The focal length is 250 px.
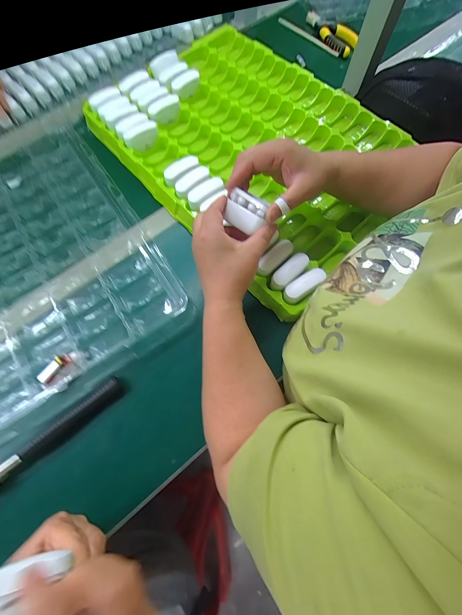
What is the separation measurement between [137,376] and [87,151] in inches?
16.27

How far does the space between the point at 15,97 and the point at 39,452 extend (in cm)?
63.5

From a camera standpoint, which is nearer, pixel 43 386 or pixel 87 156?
pixel 43 386

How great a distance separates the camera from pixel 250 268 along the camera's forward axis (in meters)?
0.29

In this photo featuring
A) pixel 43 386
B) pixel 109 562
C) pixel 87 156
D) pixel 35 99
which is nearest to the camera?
pixel 109 562

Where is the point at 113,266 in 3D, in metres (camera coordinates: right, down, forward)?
(-0.183, -0.063, 0.383)

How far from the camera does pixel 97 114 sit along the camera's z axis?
17.64 inches

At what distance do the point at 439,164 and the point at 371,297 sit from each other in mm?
246

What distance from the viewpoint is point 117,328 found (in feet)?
1.15

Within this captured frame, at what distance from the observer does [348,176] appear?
329 mm

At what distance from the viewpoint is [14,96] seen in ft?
1.56

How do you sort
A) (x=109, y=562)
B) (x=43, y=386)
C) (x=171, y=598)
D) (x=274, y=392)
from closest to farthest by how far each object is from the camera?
(x=109, y=562) → (x=274, y=392) → (x=43, y=386) → (x=171, y=598)

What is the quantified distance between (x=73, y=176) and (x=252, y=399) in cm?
47.0

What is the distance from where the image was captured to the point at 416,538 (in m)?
0.08

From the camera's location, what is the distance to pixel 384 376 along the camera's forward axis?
0.470 ft

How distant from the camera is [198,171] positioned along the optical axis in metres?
0.40

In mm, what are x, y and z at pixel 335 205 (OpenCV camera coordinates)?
(177, -174, 421)

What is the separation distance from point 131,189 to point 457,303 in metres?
0.47

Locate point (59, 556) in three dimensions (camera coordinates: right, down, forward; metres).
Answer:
(-0.127, 0.185, 0.183)

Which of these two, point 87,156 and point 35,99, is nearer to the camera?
point 87,156

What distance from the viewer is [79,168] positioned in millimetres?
440

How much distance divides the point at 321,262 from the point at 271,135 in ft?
0.85

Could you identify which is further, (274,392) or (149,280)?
(149,280)
